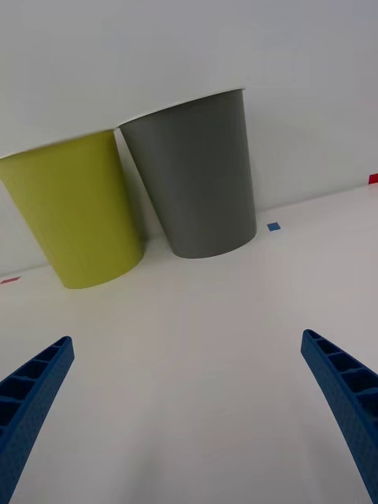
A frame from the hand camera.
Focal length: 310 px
1. The gray bin near [197, 180] from the light green bin near [79, 213], distance, in centimeters? Reply in plain English.
As the crow flies, the gray bin near [197, 180] to the light green bin near [79, 213] is 18.6 cm.
2. Looking at this photo, what's the depth of the light green bin near [79, 213], in centimeters? Reply in plain English.
The light green bin near [79, 213] sits 47.0 cm from the camera.
3. Does the gray bin near [197, 180] fit in 10 cm of space side to side? (yes/no)
No.
4. distance camera the gray bin near [197, 180]
Measure in centimeters. Reply in plain English.
The z-distance from the camera to the gray bin near [197, 180] is 44.8 cm.
